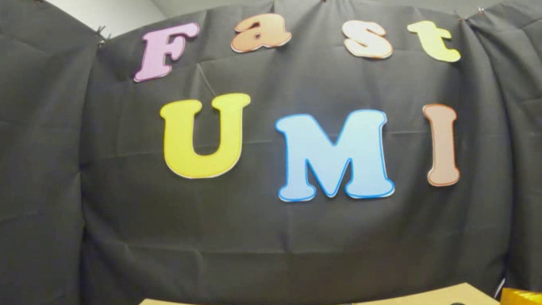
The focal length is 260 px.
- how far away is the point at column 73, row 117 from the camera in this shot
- roughly 64.0 centimeters
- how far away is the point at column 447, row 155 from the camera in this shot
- roughly 58.1 centimeters
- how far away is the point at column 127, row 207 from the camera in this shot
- roughly 59.5 centimeters
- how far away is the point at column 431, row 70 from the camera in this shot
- roughly 62.8 centimeters
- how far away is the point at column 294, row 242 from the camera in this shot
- roughly 56.6 centimeters
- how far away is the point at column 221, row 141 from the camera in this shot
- roughly 61.3 centimeters
